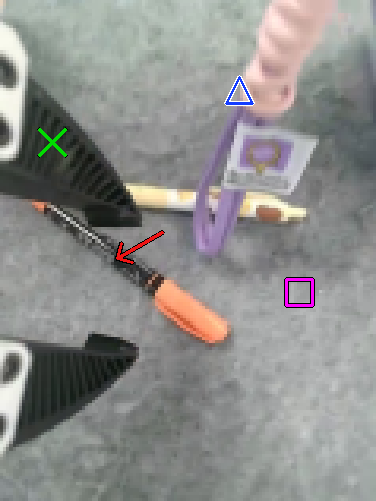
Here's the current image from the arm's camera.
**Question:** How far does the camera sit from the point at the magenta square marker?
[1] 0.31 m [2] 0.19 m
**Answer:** 2

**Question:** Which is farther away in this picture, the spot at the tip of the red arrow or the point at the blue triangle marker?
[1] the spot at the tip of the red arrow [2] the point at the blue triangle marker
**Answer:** 2

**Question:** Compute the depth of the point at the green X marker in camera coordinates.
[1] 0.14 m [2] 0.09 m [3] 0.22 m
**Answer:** 2

